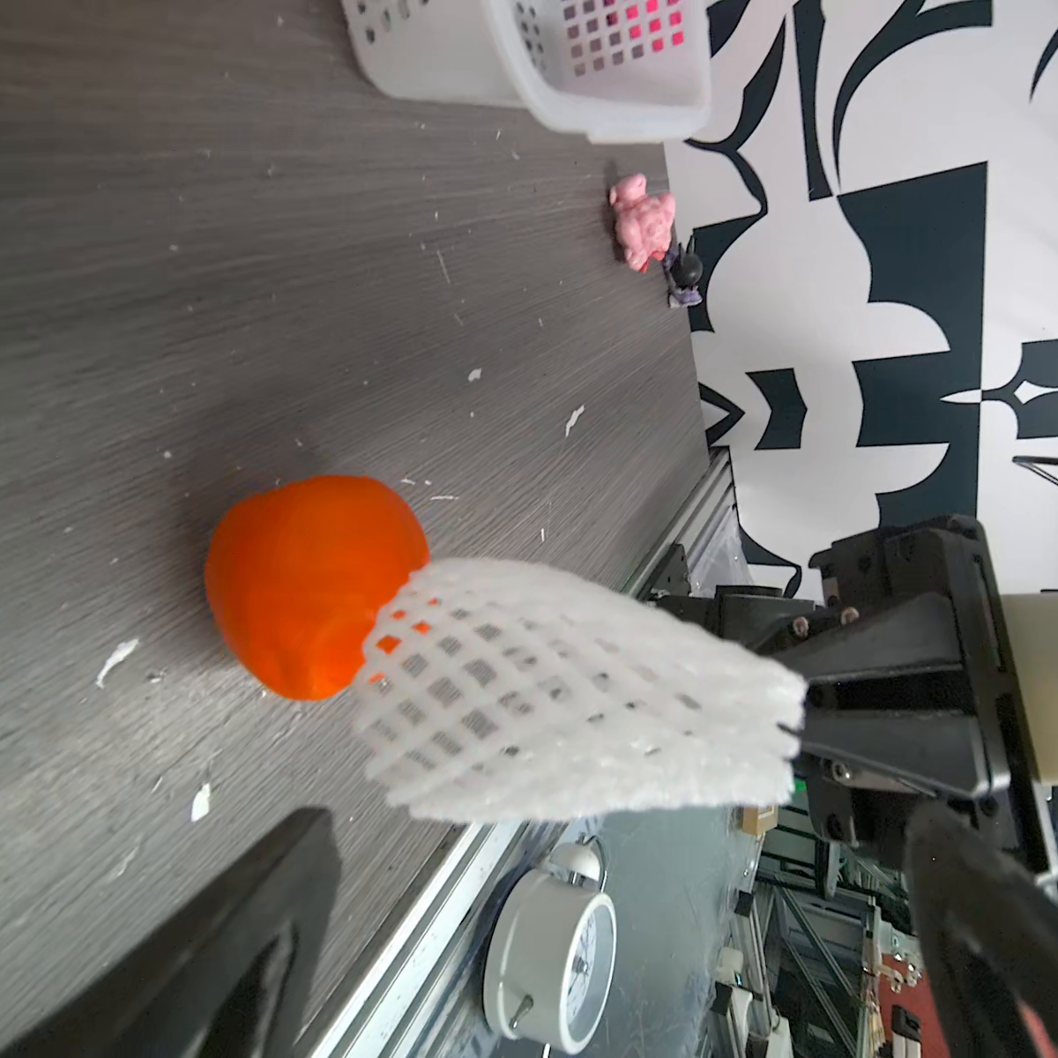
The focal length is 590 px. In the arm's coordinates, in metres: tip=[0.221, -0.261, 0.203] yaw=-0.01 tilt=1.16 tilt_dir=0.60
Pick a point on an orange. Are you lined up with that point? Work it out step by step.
Orange: at (303, 586)
Where the gripper would land, going straight down: (539, 827)
Gap right in the image ≈ 0.037 m (measured parallel to the ground, though from here the point appears left of the landing spot)
Gap up in the image ≈ 0.036 m
Image right, in the arm's axes = (cos(yaw), sin(yaw)) = (cos(-0.01), sin(-0.01)) = (1.000, -0.010)
Image up, in the arm's axes = (-sin(yaw), cos(yaw)) = (0.010, 1.000)
Move = gap right × image right + gap up × image up = 0.037 × (1.000, -0.010) + 0.036 × (0.010, 1.000) = (0.037, 0.036) m
Target = tip + move = (0.221, -0.261) + (0.037, 0.036) = (0.258, -0.225) m
Length of the move = √(0.037² + 0.036²) = 0.052 m
Lined up (within 0.02 m)? 0.052 ≥ 0.02, so no
